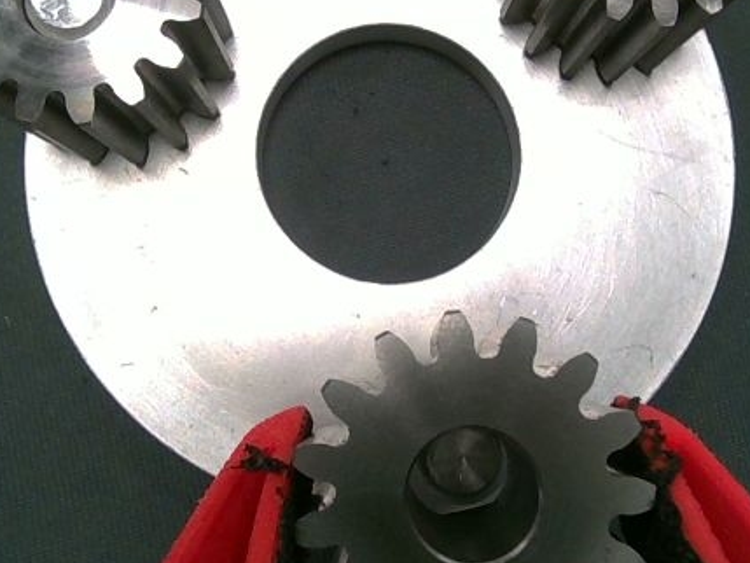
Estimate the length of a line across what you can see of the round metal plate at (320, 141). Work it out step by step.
Actual size ~ 13.3 cm
Edges: (29, 191), (717, 74)
Apparent size = sqrt((717 - 29)**2 + (191 - 74)**2) = 698 px
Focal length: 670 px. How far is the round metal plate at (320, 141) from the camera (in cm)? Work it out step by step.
Distance from the camera = focal length * actual size / apparent size = 670 * 13.3 / 698 = 12.8 cm
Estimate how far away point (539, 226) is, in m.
0.127
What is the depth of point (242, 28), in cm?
12.7
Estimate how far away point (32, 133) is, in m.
0.112
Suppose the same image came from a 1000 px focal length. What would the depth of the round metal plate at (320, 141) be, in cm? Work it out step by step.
Distance from the camera = focal length * actual size / apparent size = 1000 * 13.3 / 698 = 19.1 cm
